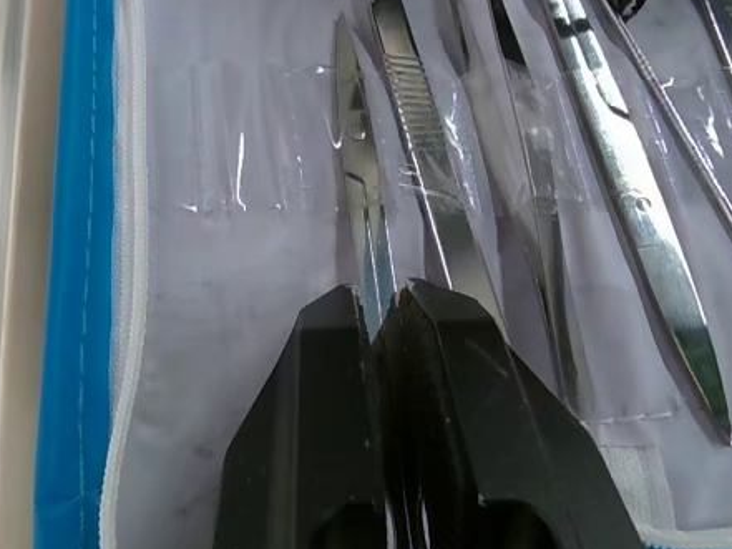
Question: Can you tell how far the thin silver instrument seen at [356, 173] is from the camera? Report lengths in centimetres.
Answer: 12.3 cm

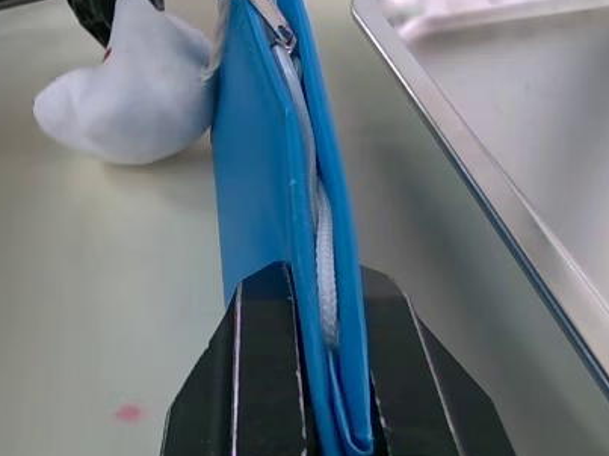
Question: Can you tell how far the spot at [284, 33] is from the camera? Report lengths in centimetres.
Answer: 11.3 cm

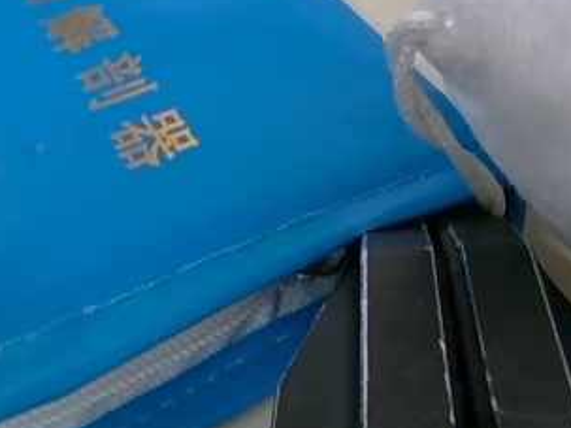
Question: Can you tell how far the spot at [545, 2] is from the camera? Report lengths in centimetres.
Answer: 6.8 cm

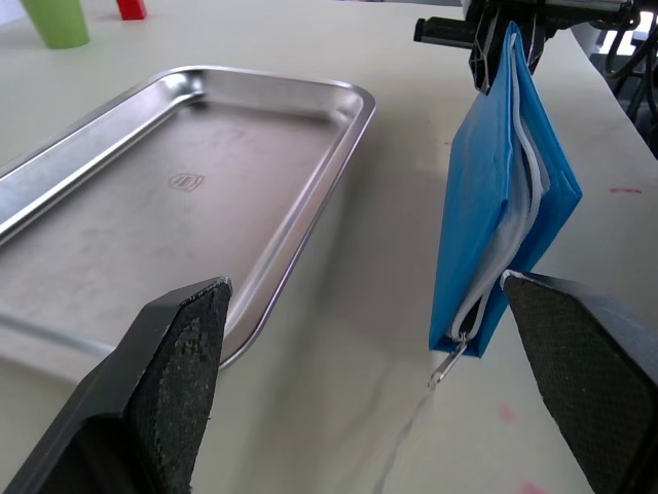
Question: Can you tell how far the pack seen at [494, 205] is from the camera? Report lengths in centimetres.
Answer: 11.9 cm

